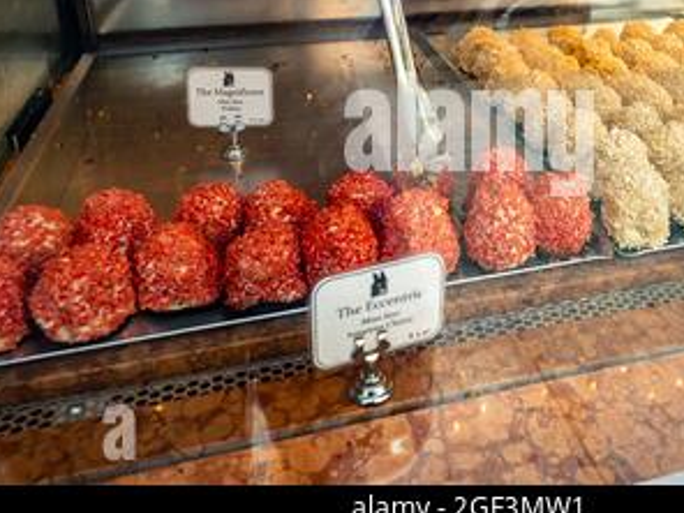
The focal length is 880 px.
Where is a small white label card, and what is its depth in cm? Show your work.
Location: (377, 308)
Edge pixels: (310, 336), (447, 278)
Span in the image = sqrt((447 - 310)^2 + (336 - 278)^2) = 149 px
True span ≈ 9.5 cm
Depth = focal length * true span / span in the image = 880 * 9.5 / 149 = 56.1 cm
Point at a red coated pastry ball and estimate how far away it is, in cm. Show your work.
Location: (84, 294)
Edge pixels: (38, 324), (128, 262)
Span in the image = sqrt((128 - 38)^2 + (324 - 262)^2) = 109 px
True span ≈ 7.0 cm
Depth = focal length * true span / span in the image = 880 * 7.0 / 109 = 56.5 cm
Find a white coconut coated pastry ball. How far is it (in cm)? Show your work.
Location: (632, 195)
Edge pixels: (615, 130), (648, 248)
Span in the image = sqrt((648 - 615)^2 + (248 - 130)^2) = 123 px
True span ≈ 9.8 cm
Depth = focal length * true span / span in the image = 880 * 9.8 / 123 = 70.1 cm
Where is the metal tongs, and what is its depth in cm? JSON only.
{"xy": [407, 75], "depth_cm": 79.5}
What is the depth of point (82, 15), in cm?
104.4
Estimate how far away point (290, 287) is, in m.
0.610
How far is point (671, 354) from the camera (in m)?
0.646
